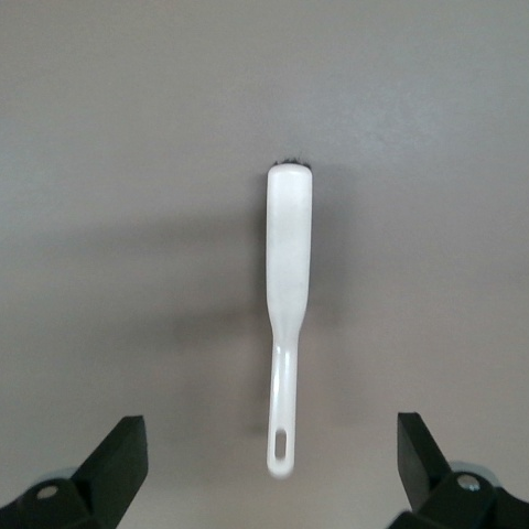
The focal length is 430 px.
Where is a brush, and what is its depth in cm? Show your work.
Pixel: (288, 265)
Endpoints: (283, 477), (290, 163)
Span in the image = sqrt((290 - 283)**2 + (477 - 163)**2) = 314 px
True span ~ 29.3 cm
Depth = focal length * true span / span in the image = 430 * 29.3 / 314 = 40.1 cm
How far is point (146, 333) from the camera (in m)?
0.448
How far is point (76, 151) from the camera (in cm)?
40.7
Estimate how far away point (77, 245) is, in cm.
42.8
